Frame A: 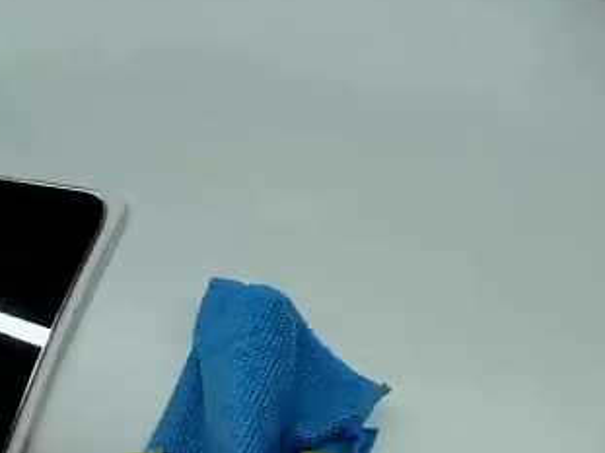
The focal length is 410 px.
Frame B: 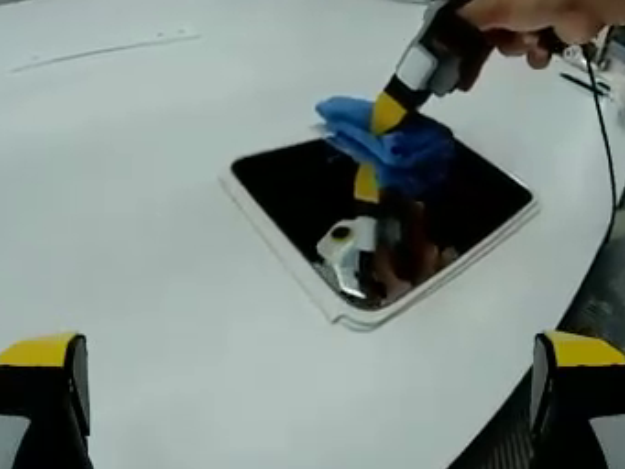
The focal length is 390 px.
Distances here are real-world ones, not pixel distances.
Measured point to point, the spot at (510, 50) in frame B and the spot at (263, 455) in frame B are 30.5 centimeters apart.
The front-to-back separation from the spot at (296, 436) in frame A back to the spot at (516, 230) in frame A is 8.6 centimeters.
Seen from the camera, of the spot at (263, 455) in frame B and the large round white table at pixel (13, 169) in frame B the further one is the large round white table at pixel (13, 169) in frame B.
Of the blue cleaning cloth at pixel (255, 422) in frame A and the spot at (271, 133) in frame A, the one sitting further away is the spot at (271, 133) in frame A.
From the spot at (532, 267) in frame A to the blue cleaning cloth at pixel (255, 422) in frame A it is 15.0 centimeters.
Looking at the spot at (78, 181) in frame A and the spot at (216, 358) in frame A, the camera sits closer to the spot at (216, 358) in frame A.
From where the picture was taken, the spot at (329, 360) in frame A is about 11.3 centimeters away.
